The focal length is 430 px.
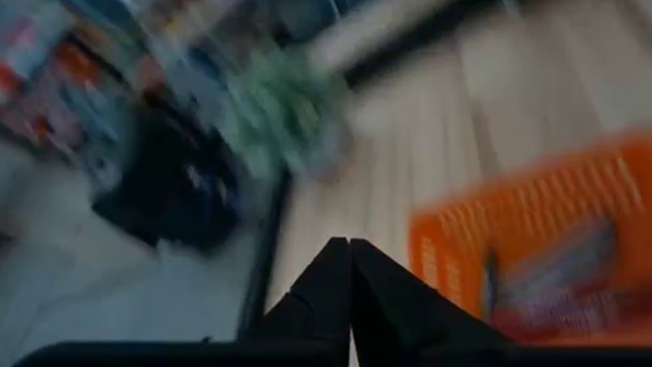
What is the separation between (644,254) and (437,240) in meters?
0.127

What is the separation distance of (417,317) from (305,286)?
0.021 m

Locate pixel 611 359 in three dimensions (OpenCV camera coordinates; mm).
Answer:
(23, 14, 35)

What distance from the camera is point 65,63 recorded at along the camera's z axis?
243.3 centimetres

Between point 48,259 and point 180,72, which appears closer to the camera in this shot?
point 180,72

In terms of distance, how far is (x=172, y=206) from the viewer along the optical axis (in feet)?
6.993

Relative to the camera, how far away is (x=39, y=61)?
237.1 centimetres

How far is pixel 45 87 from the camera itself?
246.8 centimetres

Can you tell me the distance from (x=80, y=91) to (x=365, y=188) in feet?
8.352

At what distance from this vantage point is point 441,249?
0.328 m

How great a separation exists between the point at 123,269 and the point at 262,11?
2.061m

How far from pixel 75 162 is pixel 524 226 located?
10.472 feet

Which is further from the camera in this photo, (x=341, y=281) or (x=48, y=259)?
(x=48, y=259)

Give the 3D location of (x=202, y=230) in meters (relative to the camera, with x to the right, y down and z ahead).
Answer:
(-0.655, 0.251, 2.272)

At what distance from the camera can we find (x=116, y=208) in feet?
6.799

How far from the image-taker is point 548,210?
29.7 cm

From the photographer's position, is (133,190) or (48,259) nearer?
(133,190)

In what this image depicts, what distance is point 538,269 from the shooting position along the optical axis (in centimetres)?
28.3

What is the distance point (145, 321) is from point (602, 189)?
8.503 feet

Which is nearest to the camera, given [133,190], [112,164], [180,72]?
[133,190]

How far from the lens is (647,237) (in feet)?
0.836

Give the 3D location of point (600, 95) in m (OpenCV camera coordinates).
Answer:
(0.210, -0.068, 0.331)

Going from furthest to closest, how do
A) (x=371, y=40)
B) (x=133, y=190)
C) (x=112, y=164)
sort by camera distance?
(x=112, y=164) → (x=133, y=190) → (x=371, y=40)
